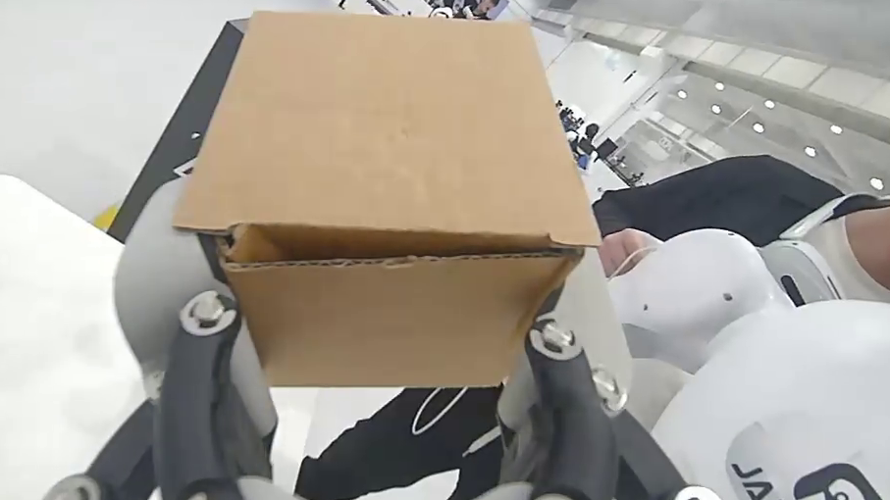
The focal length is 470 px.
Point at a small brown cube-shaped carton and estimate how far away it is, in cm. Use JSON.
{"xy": [387, 185], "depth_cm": 9.8}
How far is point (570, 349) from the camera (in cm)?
8.7
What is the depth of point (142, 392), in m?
0.587
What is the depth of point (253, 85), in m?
0.115
